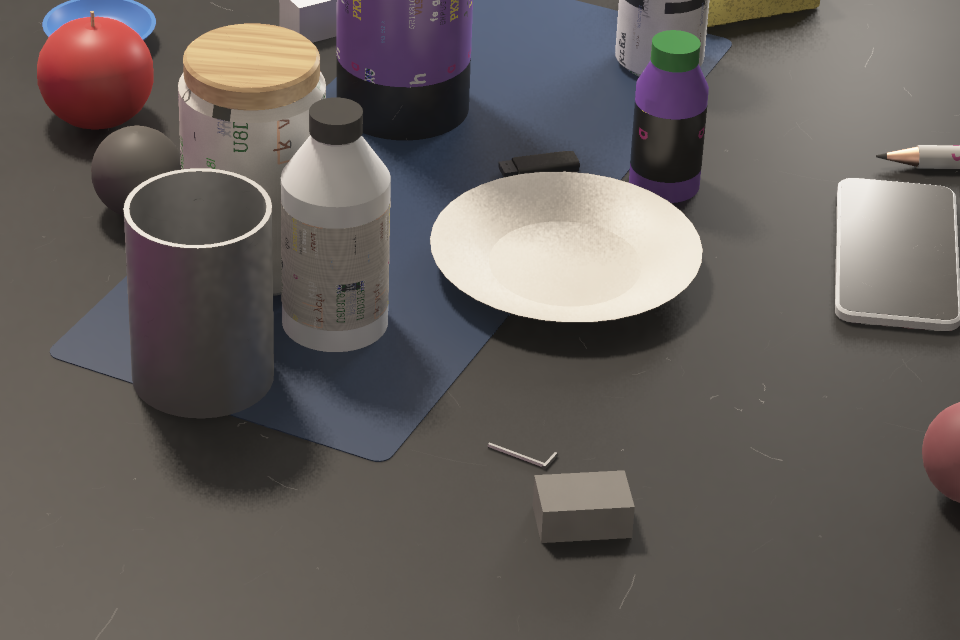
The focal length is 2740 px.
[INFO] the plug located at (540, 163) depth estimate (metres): 1.75
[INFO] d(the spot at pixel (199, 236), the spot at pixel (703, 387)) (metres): 0.30
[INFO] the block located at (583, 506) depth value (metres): 1.45
